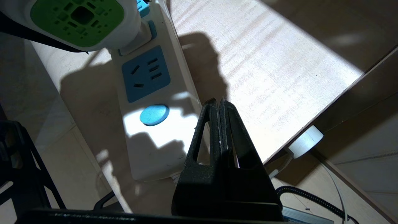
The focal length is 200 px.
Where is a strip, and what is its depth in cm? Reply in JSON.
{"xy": [149, 140], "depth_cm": 13.2}
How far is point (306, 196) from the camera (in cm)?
70.7
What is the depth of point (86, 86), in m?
0.191
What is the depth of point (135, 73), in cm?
14.7
